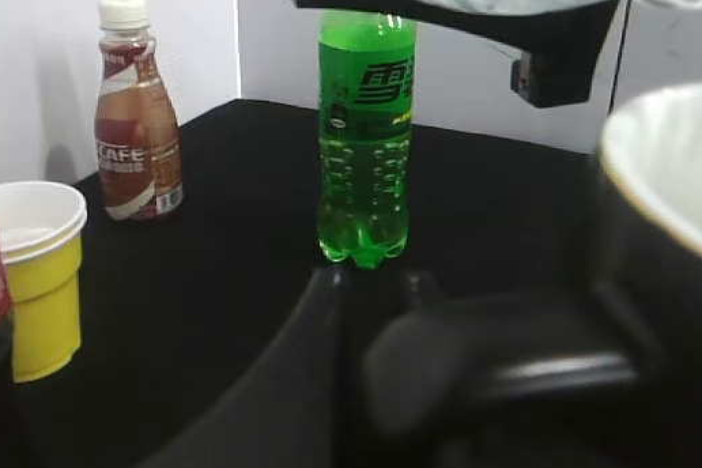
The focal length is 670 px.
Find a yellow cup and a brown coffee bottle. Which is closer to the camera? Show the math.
Yellow cup: pixel (41, 271), depth ≈ 32.5 cm
Brown coffee bottle: pixel (136, 121), depth ≈ 48.1 cm
Compare the depths: 32.5 < 48.1
Closer: yellow cup
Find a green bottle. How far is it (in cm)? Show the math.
Location: (366, 136)
Opposite edges: (320, 138), (408, 142)
Apparent size = √((408 - 320)² + (142 - 138)²) = 88 px
Actual size ≈ 5.8 cm
Distance from the camera = focal length × actual size / apparent size = 670 × 5.8 / 88 = 44.2 cm
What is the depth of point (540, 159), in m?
0.632
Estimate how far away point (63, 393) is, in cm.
34.2
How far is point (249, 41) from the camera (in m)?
0.768
